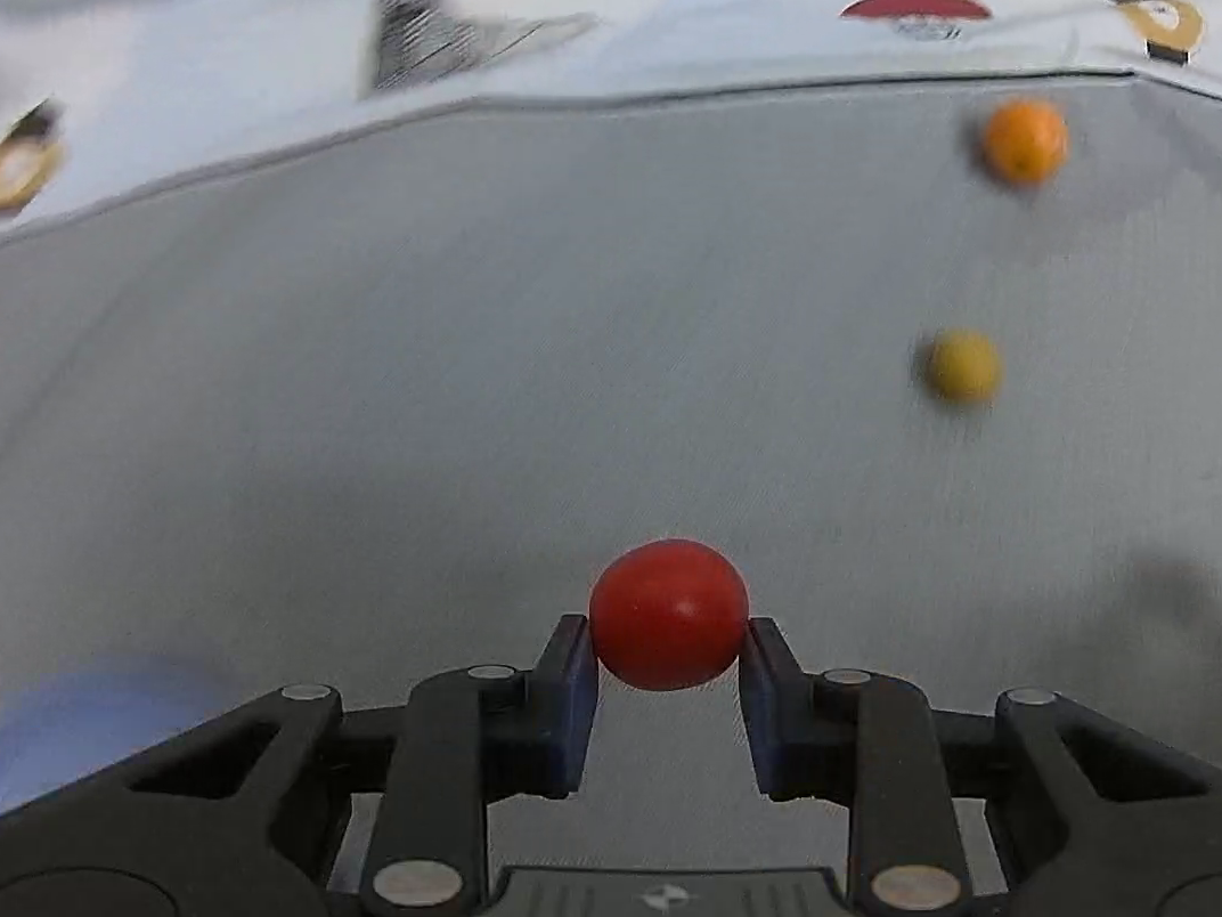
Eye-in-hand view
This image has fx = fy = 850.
When the red round fruit at pixel 668,613 is moved to the grey cloth at pixel 353,412, does it go right or left in the photo? Answer: left
To reach the red round fruit at pixel 668,613, which vertical direction in the picture must the orange at pixel 1026,140 travel? Answer: down
Does the red round fruit at pixel 668,613 have a width smaller than 50 mm? Answer: yes
left or right: which way does the pale blue bowl at pixel 70,743 go to reach the orange at pixel 1026,140? Answer: right
in the photo, does the grey cloth at pixel 353,412 have to go down or up to get to the orange at pixel 1026,140? Answer: up
